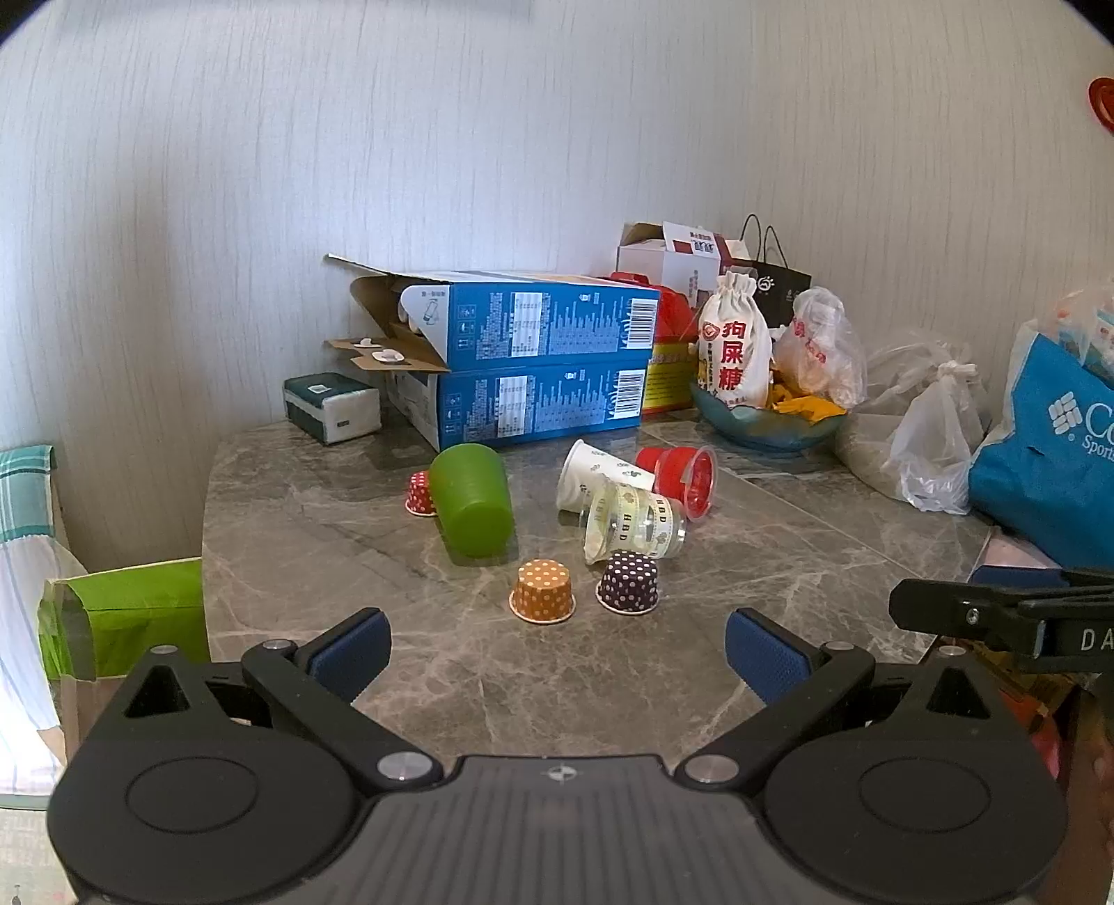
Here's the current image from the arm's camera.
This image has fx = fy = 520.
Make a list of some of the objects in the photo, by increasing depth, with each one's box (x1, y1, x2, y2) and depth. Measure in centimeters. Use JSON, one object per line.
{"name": "orange polka dot cup", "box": [509, 559, 575, 624], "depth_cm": 35.4}
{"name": "black polka dot cup", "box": [596, 551, 659, 615], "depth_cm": 36.9}
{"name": "clear plastic cup", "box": [580, 480, 687, 563], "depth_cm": 39.6}
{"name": "green plastic cup", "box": [428, 443, 514, 558], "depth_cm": 41.4}
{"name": "white paper cup", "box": [556, 440, 654, 514], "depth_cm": 46.5}
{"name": "red plastic cup", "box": [654, 446, 717, 521], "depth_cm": 47.1}
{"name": "red polka dot cup", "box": [405, 471, 437, 517], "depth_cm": 47.9}
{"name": "blue cardboard box", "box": [332, 259, 659, 450], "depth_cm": 57.9}
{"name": "white drawstring bag", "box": [698, 272, 772, 408], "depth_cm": 64.4}
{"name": "blue glass bowl", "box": [691, 382, 846, 453], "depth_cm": 64.8}

